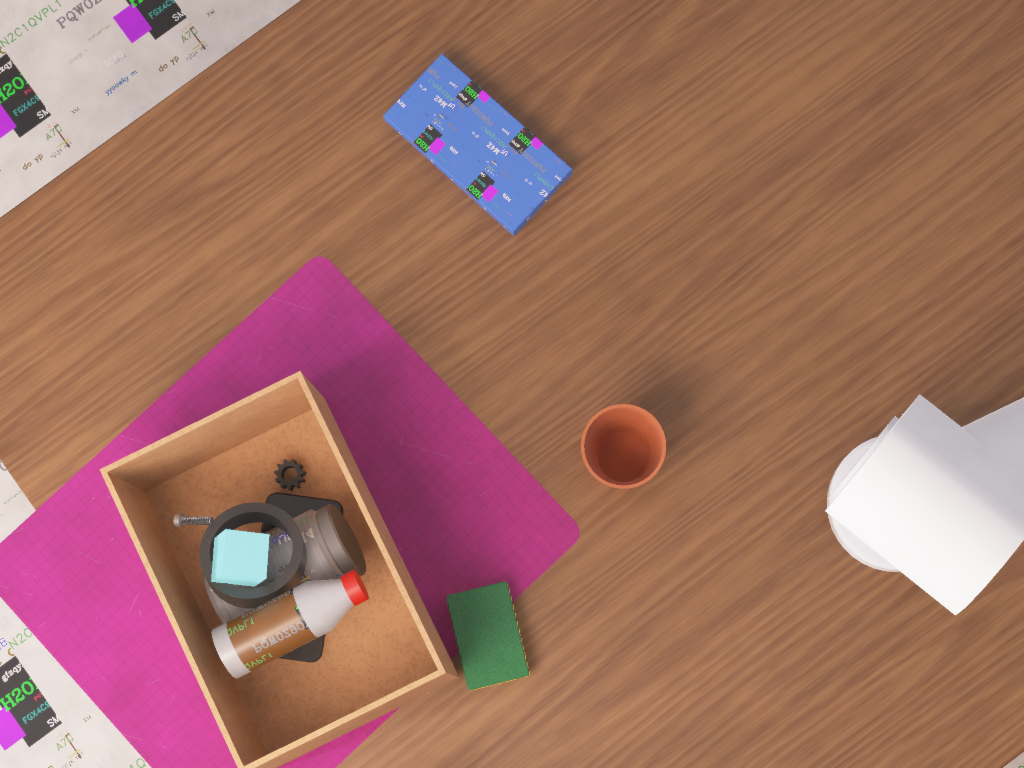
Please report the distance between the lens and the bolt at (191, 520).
Approx. 2.10 meters.
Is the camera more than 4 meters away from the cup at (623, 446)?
No.
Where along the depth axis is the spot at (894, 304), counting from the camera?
Approx. 2.21 meters.
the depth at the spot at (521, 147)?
Approx. 2.23 meters.
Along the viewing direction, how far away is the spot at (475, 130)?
Approx. 2.24 meters.
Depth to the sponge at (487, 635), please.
Approx. 2.16 meters.
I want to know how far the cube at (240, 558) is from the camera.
Approx. 2.04 meters.
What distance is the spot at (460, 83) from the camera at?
Approx. 2.25 meters.
